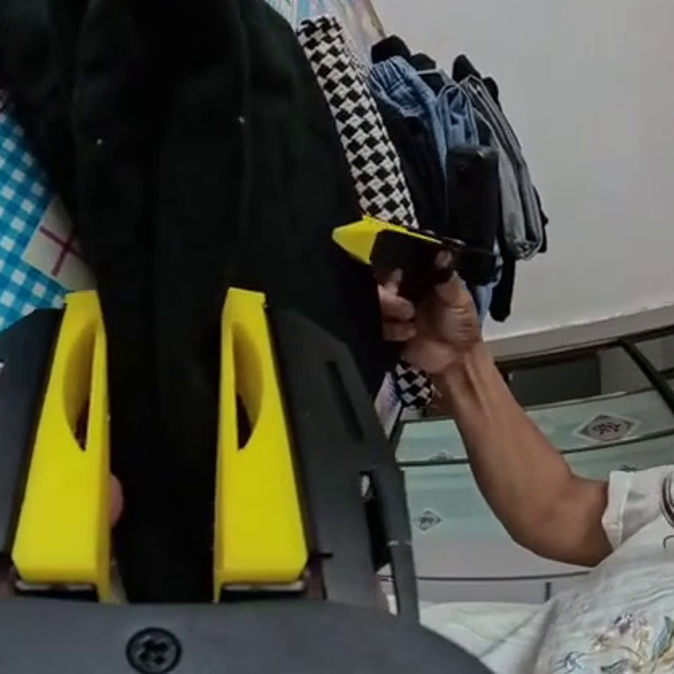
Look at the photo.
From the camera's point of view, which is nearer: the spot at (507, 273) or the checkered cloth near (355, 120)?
checkered cloth near (355, 120)

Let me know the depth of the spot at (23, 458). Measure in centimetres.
6.5

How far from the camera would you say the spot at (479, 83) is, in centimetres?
77.1

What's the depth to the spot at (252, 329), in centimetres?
10.7

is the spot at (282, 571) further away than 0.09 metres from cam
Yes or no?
No

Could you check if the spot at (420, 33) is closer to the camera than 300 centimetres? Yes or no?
Yes

